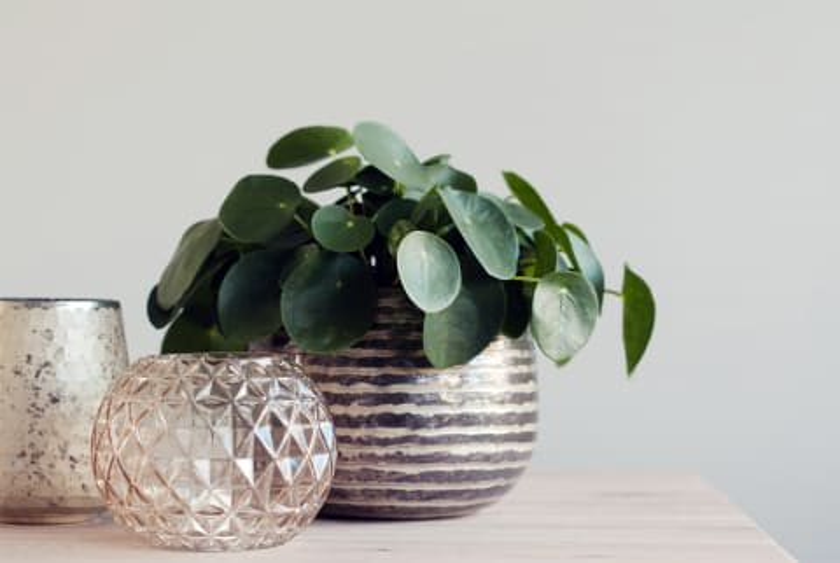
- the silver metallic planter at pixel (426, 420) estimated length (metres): 0.163
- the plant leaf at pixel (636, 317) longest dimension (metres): 0.060
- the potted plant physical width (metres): 0.256
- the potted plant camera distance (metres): 1.077
